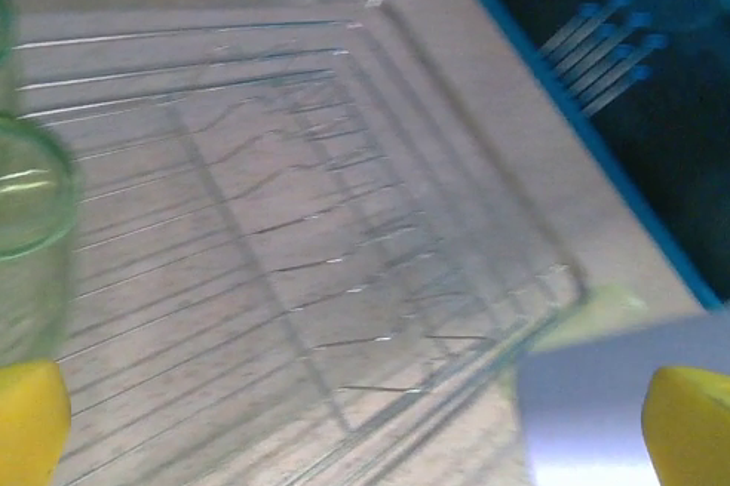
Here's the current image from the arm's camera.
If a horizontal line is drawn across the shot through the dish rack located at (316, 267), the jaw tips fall below it.
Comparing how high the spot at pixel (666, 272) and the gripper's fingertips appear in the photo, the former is higher.
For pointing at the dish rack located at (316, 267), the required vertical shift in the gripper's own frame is down.
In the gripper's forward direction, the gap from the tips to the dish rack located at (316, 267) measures 30.5 centimeters.
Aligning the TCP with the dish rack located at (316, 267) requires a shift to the left.
